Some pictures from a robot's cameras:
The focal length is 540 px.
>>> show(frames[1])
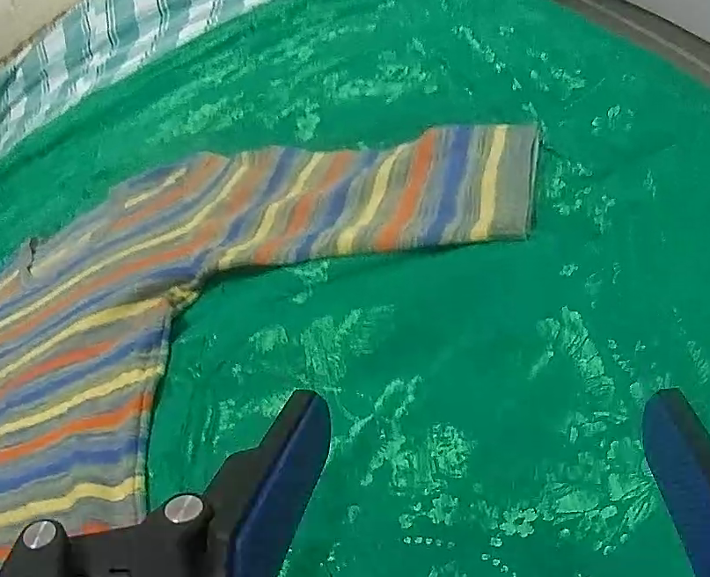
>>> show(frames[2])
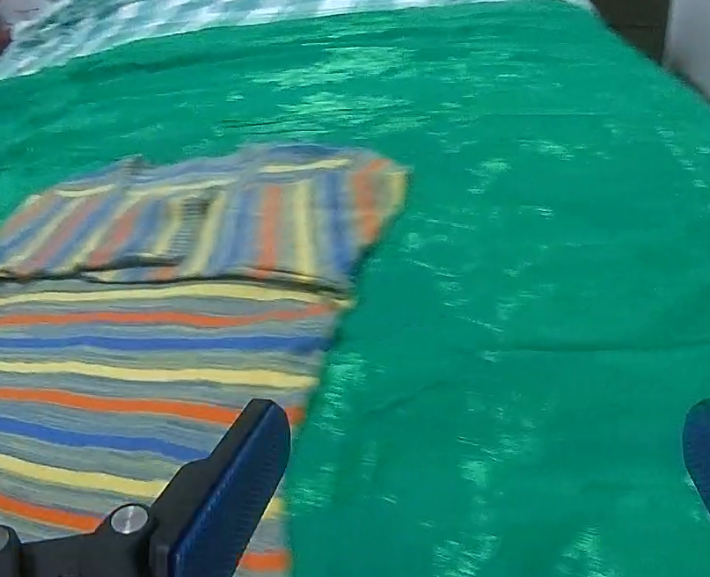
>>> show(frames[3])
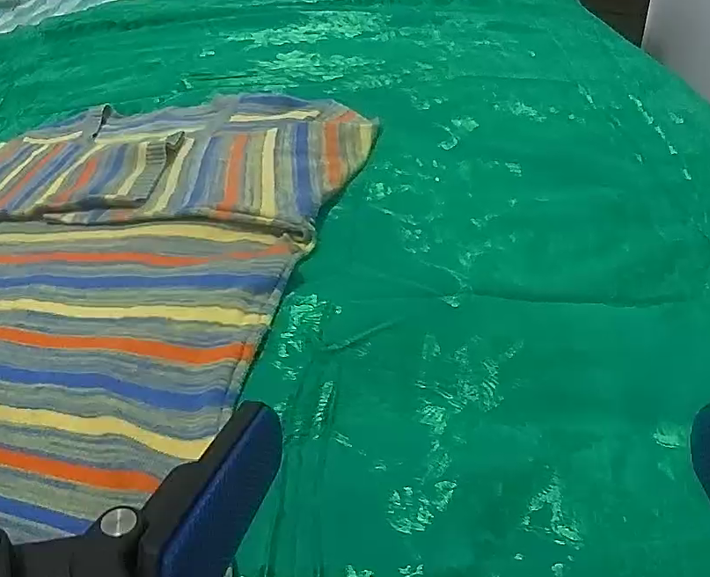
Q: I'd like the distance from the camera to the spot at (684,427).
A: From the lens, the spot at (684,427) is about 221 mm away.
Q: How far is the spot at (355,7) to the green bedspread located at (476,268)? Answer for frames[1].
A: Measured point to point, the spot at (355,7) and the green bedspread located at (476,268) are 579 mm apart.
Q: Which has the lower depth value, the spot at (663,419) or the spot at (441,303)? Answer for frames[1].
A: Of the spot at (663,419) and the spot at (441,303), the lower depth value goes to the spot at (663,419).
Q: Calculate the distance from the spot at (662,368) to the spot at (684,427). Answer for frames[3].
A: Straight-line distance, the spot at (662,368) to the spot at (684,427): 38 mm.
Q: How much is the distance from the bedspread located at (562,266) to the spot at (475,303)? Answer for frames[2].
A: A string stretched from the bedspread located at (562,266) to the spot at (475,303) would measure 70 mm.
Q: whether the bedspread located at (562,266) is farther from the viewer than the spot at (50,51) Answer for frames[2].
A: Nope.
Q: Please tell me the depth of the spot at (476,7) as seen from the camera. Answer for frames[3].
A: Judging by eye, the spot at (476,7) is 739 mm from the camera.
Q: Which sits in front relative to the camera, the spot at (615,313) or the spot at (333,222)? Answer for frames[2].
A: Comparing how far the spot at (615,313) and the spot at (333,222) are from the camera, the nearer is the spot at (615,313).
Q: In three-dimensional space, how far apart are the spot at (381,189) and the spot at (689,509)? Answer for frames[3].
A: The direct distance between the spot at (381,189) and the spot at (689,509) works out to 285 mm.
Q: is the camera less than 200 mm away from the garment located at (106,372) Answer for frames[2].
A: Nope.
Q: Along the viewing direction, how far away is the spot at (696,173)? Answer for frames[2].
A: The camera is separated from the spot at (696,173) by 393 mm.
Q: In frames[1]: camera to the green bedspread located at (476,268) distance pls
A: Seen from the camera, the green bedspread located at (476,268) lies at a depth of 302 mm.
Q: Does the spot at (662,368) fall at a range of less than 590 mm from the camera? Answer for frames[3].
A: Yep.
